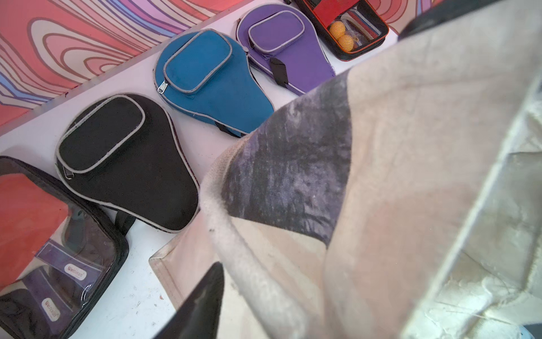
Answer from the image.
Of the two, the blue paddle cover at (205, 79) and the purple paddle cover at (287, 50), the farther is the purple paddle cover.
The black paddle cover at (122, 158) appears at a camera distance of thirty-three centimetres.
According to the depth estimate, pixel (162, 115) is thirty-six centimetres from the camera.
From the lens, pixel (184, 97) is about thirty-nine centimetres away.
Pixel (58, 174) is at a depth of thirty-five centimetres.
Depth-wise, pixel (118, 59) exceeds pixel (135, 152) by nine centimetres.
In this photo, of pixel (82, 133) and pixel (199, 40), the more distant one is pixel (199, 40).
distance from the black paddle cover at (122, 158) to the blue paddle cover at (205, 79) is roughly twenty centimetres
